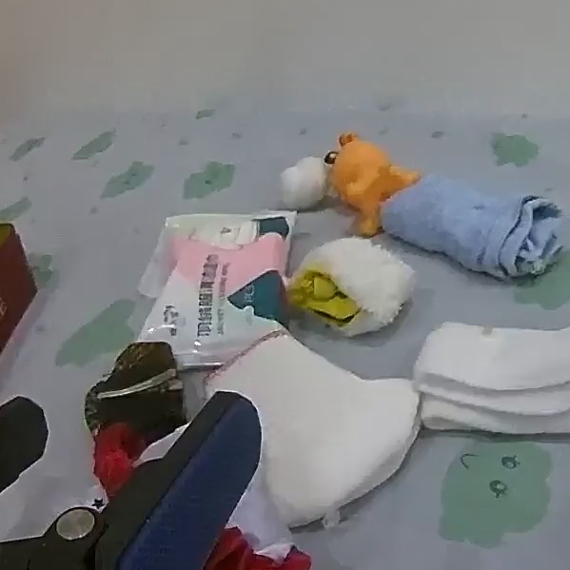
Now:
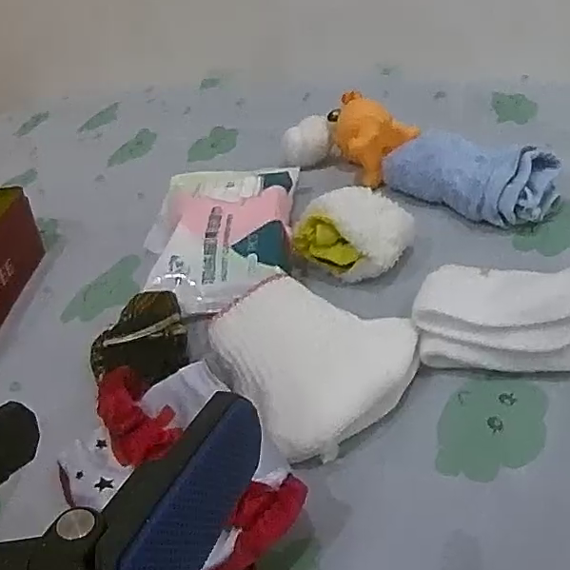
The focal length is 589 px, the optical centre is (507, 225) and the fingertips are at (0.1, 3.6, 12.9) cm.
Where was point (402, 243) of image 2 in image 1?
[402, 296]
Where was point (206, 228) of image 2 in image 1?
[201, 277]
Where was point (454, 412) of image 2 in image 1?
[457, 475]
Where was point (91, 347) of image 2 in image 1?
[86, 398]
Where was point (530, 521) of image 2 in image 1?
out of view
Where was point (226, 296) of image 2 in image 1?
[224, 350]
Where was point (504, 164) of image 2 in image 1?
[506, 213]
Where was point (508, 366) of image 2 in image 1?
[512, 429]
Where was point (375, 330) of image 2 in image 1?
[376, 391]
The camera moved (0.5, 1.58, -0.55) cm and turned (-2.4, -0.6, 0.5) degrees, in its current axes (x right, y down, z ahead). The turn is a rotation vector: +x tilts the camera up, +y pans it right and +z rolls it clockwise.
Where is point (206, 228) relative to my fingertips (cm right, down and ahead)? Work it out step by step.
Same point in image 1: (201, 277)
Lens distortion: too large to triangulate
Depth by eye ≈ 29.7 cm
Right of the camera ≈ -16.7 cm
Down from the camera ≈ 0.2 cm
Offset = (right, down, depth) − fingertips = (-16.7, 0.2, 29.7) − (0.1, 3.6, 12.9) = (-16.8, -3.4, 16.8) cm
Between the fingers? no
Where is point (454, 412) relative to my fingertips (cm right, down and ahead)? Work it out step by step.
Same point in image 1: (457, 475)
Lens distortion: too large to triangulate
Depth by eye ≈ 23.8 cm
Right of the camera ≈ -2.2 cm
Down from the camera ≈ 7.8 cm
Offset = (right, down, depth) − fingertips = (-2.2, 7.8, 23.8) − (0.1, 3.6, 12.9) = (-2.3, 4.2, 10.9) cm
Between the fingers? no
